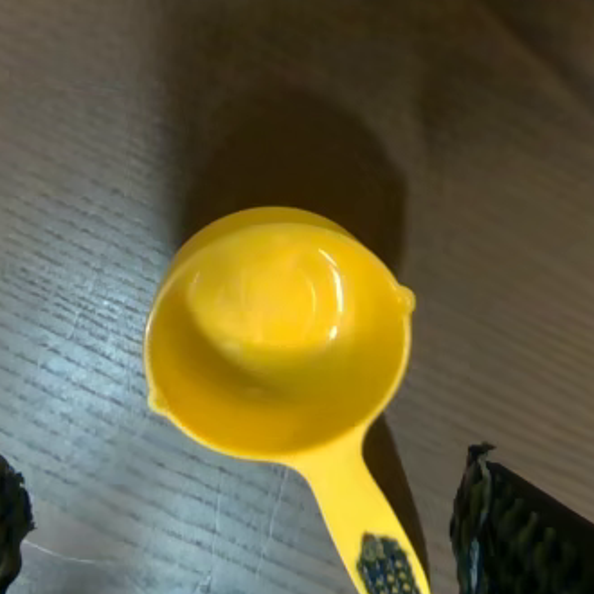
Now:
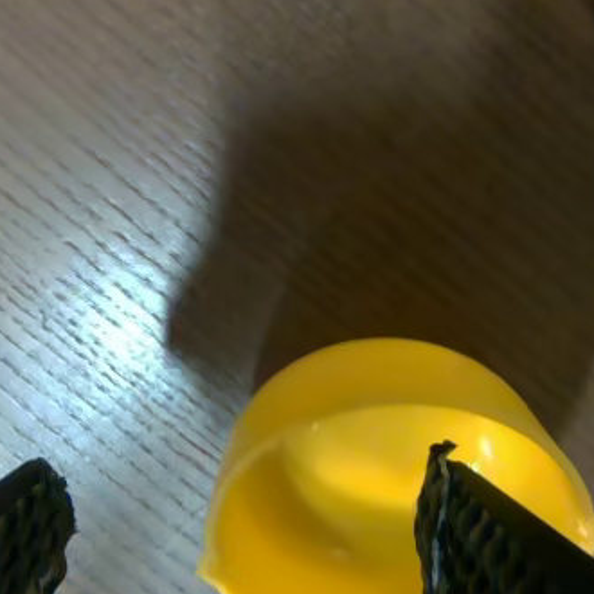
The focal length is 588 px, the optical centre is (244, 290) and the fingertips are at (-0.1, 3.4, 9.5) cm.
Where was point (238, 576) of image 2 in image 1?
[181, 407]
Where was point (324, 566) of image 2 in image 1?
[250, 403]
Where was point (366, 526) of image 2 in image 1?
[273, 369]
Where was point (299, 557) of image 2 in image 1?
[230, 393]
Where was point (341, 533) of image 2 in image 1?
[254, 376]
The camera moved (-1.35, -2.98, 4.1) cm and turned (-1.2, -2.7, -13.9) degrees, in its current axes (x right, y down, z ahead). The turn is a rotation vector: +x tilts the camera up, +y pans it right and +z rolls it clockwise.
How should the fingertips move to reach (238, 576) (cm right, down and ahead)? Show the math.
Match in image 1: (181, 407)
Lens distortion: small
Without the rotation = (181, 407) rotated by (1.2, 2.7, 13.9) degrees = (184, 379)
Shift in y = 379 - 576 = -197 px
Pixels from centre = 379 - 290 = 89 px
Depth = (focal length * move down - pixels from centre * move ahead) / shift = (588 * (-2.98) - 89 * 4.1) / (-197) = (-1752.24 - 364.9) / (-197) = -2117.14 / (-197) = 10.7 cm
Right of the camera = (x - centre x) * depth / focal length = (238 - 244) * 10.7 / 588 = -0.1 cm
Down from the camera = (y - centre y) * depth / focal length = (576 - 290) * 10.7 / 588 = 5.2 cm
From the fingertips = (right, down, depth) - fingertips = (-0.1, 5.2, 10.7) - (-0.1, 3.4, 9.5) = (0.0, 1.8, 1.2) cm
Between the fingers? no
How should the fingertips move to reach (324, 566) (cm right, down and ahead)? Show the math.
Match in image 1: (250, 403)
Lens distortion: small
Without the rotation = (250, 403) rotated by (1.2, 2.7, 13.9) degrees = (252, 392)
Shift in y = 392 - 566 = -174 px
Pixels from centre = 392 - 290 = 102 px
Depth = (focal length * move down - pixels from centre * move ahead) / shift = (588 * (-2.98) - 102 * 4.1) / (-174) = (-1752.24 - 418.2) / (-174) = -2170.44 / (-174) = 12.5 cm
Right of the camera = (x - centre x) * depth / focal length = (324 - 244) * 12.5 / 588 = 1.7 cm
Down from the camera = (y - centre y) * depth / focal length = (566 - 290) * 12.5 / 588 = 5.9 cm
From the fingertips = (right, down, depth) - fingertips = (1.7, 5.9, 12.5) - (-0.1, 3.4, 9.5) = (1.8, 2.5, 3.0) cm
Between the fingers? no
